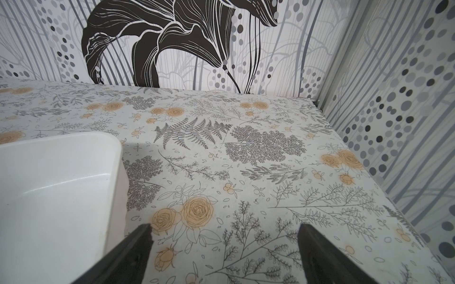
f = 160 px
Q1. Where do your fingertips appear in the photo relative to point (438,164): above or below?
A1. Below.

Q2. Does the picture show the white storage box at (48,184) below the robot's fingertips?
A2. No.

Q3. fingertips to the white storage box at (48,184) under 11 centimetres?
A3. No.

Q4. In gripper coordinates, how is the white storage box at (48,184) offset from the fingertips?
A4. Left: 23.0 centimetres, then down: 5.1 centimetres, then forward: 9.7 centimetres.

